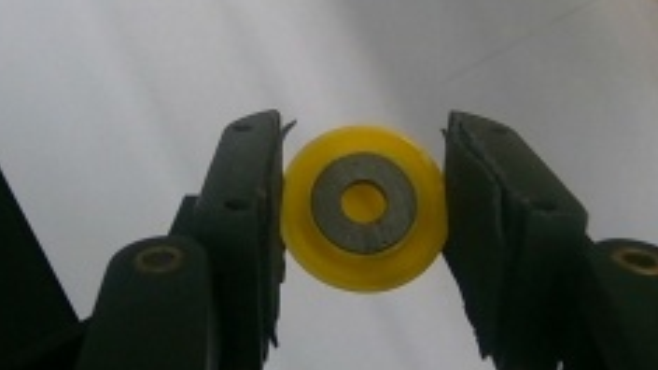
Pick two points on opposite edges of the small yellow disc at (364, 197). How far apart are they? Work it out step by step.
Physical size ≈ 2.6 cm
Opposite edges: (364, 127), (364, 290)
Apparent size = 290 - 127 = 163 px
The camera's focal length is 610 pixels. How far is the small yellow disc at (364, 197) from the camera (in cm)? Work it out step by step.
Distance from the camera = focal length · physical size / apparent size = 610 · 2.6 / 163 = 9.7 cm
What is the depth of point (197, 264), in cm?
7.3
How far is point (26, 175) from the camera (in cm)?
29.7
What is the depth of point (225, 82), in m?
0.298
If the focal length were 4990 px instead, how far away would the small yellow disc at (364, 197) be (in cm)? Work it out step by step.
Distance from the camera = focal length · physical size / apparent size = 4990 · 2.6 / 163 = 79.6 cm
